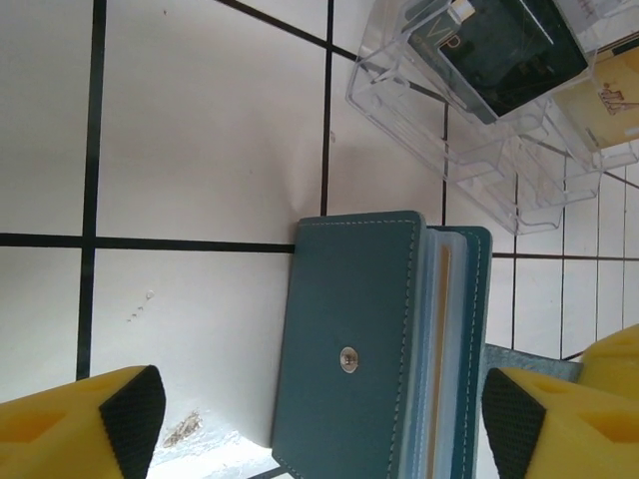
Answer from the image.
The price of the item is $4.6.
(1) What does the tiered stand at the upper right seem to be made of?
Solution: Clear plastic
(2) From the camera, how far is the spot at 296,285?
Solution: approximately 17.3 centimetres
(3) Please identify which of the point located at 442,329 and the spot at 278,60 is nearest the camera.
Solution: the point located at 442,329
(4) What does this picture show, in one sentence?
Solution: It shows a stitched teal case with a snap on white tiles between two yellow gripper fingers, with a clear stand holding flat items nearby.
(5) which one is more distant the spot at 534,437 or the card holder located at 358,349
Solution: the card holder located at 358,349
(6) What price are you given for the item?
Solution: $4.6
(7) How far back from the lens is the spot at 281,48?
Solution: approximately 17.6 centimetres
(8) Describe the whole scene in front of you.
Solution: A dark teal, booklet-like case with a round metal snap and stitched edges rests on a white tiled surface with dark grout lines. At the upper right is a clear, tiered stand holding a dark card-like item and a tan one. Yellow gripper fingers with dark pads show at the lower left and right edges.
